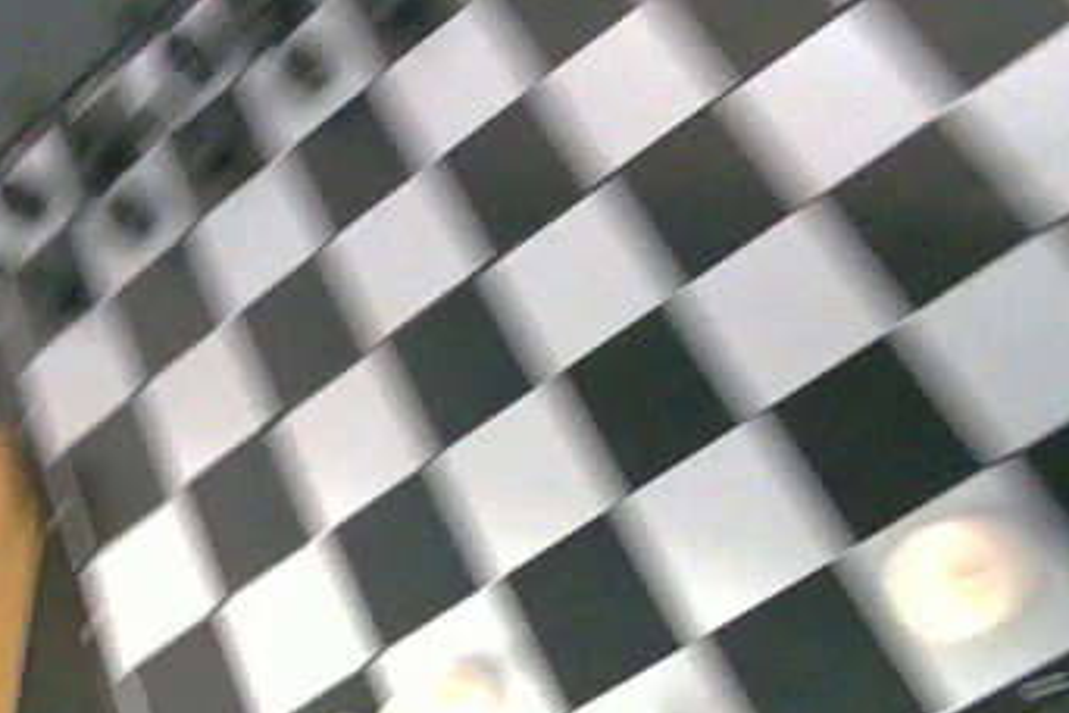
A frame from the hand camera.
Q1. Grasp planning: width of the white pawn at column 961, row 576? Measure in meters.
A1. 0.025 meters

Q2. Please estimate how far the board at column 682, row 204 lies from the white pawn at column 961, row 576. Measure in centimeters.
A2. 9.4 centimeters

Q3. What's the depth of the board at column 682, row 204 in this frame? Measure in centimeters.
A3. 25.7 centimeters

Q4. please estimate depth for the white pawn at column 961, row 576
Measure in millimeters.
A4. 210 millimeters

